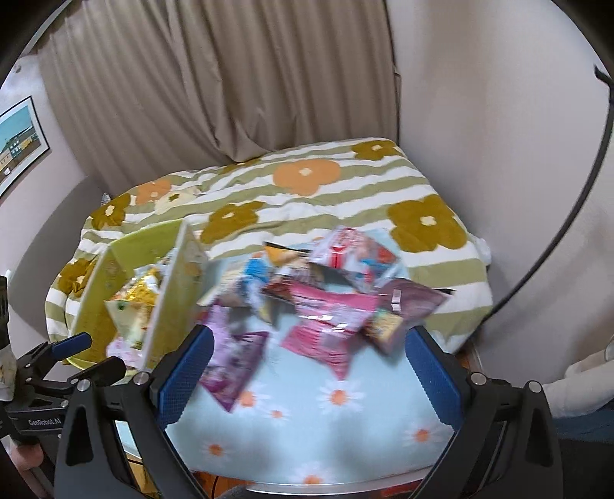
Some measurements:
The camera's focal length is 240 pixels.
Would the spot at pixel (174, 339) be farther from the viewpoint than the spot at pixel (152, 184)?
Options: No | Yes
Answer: No
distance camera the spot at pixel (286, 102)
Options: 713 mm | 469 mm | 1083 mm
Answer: 1083 mm
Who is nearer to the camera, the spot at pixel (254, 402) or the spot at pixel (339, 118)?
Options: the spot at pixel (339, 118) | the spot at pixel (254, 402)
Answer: the spot at pixel (254, 402)
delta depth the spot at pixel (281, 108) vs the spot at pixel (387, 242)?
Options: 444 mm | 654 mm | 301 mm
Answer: 654 mm
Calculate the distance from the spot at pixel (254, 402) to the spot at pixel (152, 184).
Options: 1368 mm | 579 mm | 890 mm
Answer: 1368 mm
